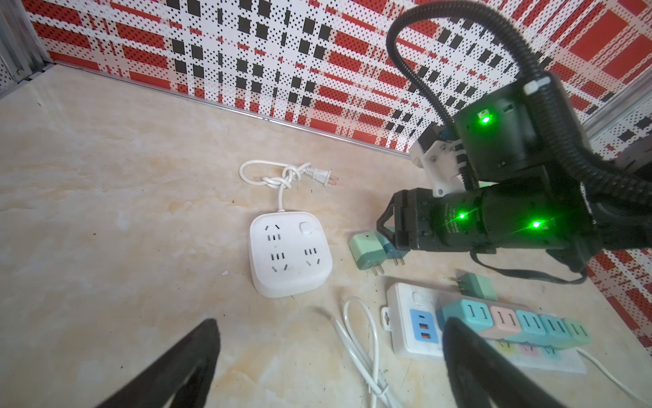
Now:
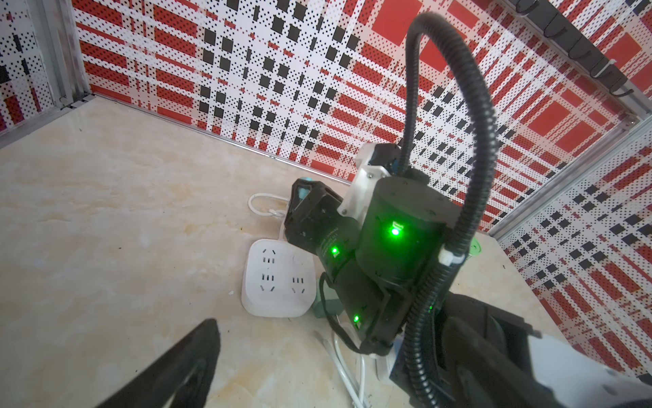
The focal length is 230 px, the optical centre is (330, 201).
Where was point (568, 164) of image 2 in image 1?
[616, 94]
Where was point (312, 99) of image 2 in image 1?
[303, 42]
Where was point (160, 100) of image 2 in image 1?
[130, 63]
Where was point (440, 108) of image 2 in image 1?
[459, 37]
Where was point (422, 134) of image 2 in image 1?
[437, 74]
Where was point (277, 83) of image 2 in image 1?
[259, 25]
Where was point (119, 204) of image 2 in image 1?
[91, 185]
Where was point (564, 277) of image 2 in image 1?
hidden
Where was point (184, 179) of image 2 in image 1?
[164, 151]
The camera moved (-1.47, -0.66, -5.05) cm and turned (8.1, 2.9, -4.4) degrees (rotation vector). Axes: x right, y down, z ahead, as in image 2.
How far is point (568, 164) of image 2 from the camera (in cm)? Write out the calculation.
Same point in image 1: (616, 94)
Lens distortion: small
Without the rotation = (616, 94) rotated by (-8.1, -2.9, 4.4) degrees = (582, 155)
Shift in x = 582 − 568 = 14 px
Pixels from centre = 582 − 330 = 252 px
Depth = (focal length × move right − pixels from centre × move ahead) ÷ shift = (230 × (-1.47) − 252 × (-5.05)) ÷ 14 = (-338.1 − (-1272.6)) ÷ 14 = 934.5 ÷ 14 = 66.8 cm
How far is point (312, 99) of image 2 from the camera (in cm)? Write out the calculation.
Same point in image 1: (303, 42)
Lens distortion: small, but non-square pixels can throw off triangulation
Estimated depth ≈ 52.5 cm
